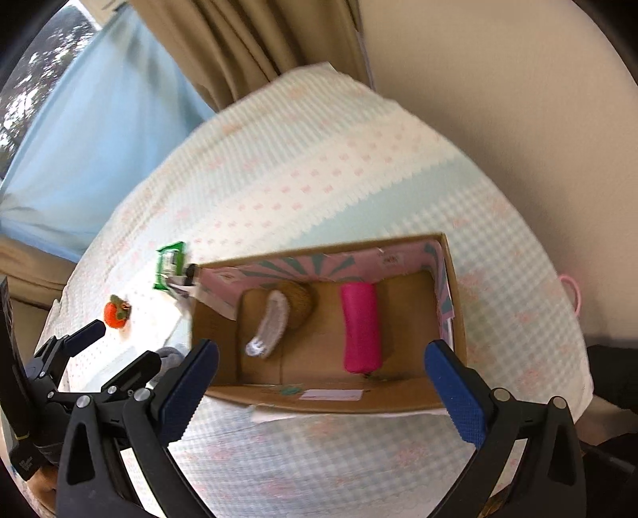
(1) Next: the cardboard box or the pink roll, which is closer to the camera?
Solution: The cardboard box.
